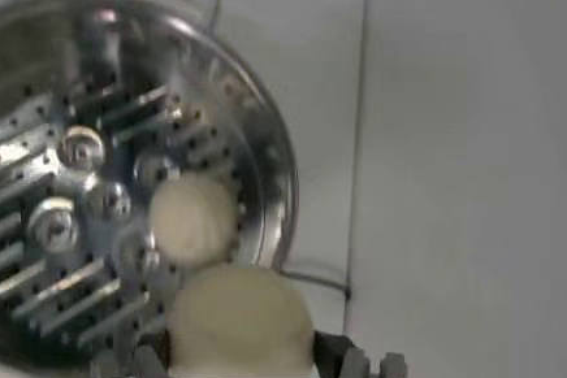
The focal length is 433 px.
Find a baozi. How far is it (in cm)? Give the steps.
Position in the image: (194, 219)
Edges: (193, 173), (193, 268)
Size in pixels = 268 - 173 = 95 px
Real size ≈ 8.1 cm
Distance = focal length * real size / size in pixels = 433 * 8.1 / 95 = 36.9 cm
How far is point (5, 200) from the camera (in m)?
0.360
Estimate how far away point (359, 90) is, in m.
0.656
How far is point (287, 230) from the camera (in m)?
0.336
